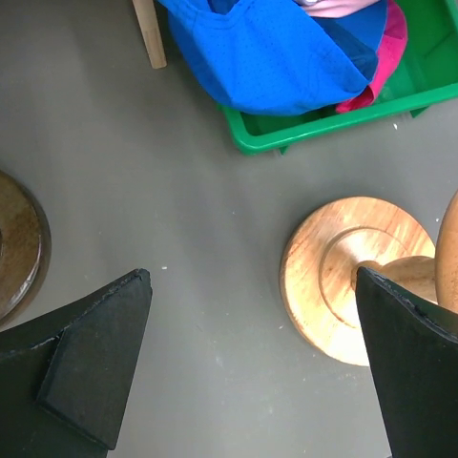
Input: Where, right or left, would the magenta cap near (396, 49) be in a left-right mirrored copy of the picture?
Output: Left.
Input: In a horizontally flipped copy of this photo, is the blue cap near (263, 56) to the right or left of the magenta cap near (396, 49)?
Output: Right.
